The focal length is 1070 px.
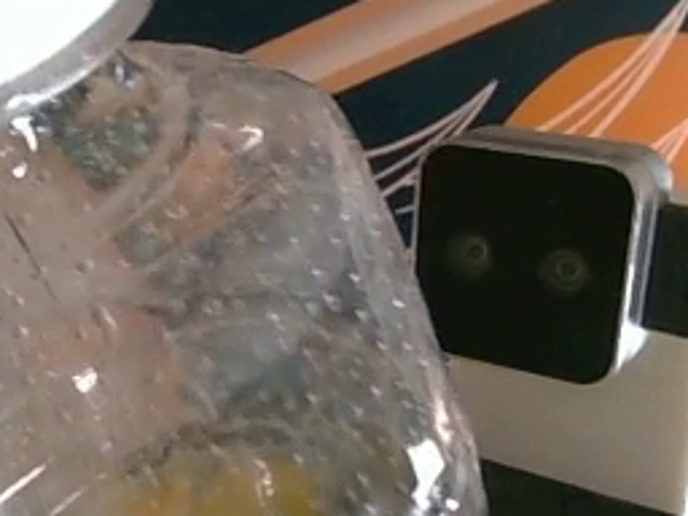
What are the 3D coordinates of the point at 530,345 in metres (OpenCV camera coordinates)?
(0.034, 0.016, 0.197)

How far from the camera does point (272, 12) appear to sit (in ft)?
2.012

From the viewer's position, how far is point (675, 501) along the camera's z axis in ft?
0.646

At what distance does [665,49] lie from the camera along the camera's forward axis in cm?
60.6

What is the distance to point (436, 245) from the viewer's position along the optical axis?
20.2 cm

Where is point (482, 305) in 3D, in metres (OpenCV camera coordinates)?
(0.026, 0.009, 0.200)

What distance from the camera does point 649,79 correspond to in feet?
2.000

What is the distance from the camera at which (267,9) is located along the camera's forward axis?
0.613 m

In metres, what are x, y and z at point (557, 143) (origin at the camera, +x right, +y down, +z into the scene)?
(0.040, -0.021, 0.200)

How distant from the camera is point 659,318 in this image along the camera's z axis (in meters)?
0.191

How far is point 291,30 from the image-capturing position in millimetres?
615

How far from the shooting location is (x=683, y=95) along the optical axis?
0.610 metres
